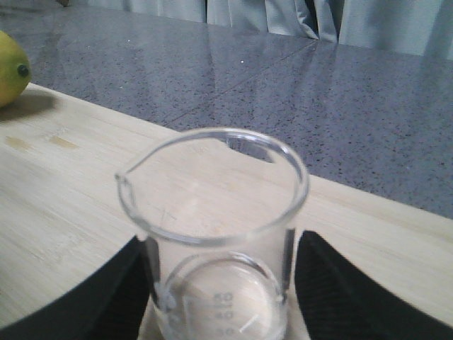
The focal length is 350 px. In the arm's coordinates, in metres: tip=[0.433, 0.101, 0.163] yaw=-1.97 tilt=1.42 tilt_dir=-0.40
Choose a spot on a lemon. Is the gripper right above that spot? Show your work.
Lemon: at (15, 65)
Where the gripper would land: (230, 256)
Error right in the picture ~ -0.144 m
Error up in the picture ~ 0.159 m
Picture right, in the arm's axes = (cos(yaw), sin(yaw)) = (cos(-1.97), sin(-1.97)) = (-0.389, -0.921)
Picture up, in the arm's axes = (-sin(yaw), cos(yaw)) = (0.921, -0.389)
Move = error right * picture right + error up * picture up = -0.144 * (-0.389, -0.921) + 0.159 * (0.921, -0.389) = (0.202, 0.071) m
Goal = tip + move = (0.433, 0.101) + (0.202, 0.071) = (0.635, 0.172) m
Length of the move = sqrt(0.202**2 + 0.071**2) = 0.214 m
Lined up (within 0.02 m)? 0.214 >= 0.02, so no
